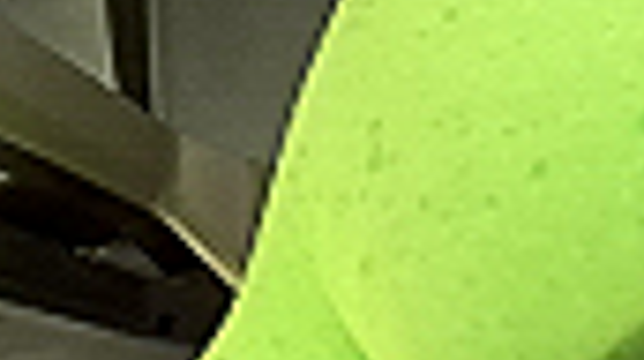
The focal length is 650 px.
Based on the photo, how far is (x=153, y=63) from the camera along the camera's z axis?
49.8 centimetres

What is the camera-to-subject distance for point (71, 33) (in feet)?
1.617

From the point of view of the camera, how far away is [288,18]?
451 millimetres

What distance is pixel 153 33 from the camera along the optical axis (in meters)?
0.503

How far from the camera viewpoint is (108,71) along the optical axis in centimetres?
47.3
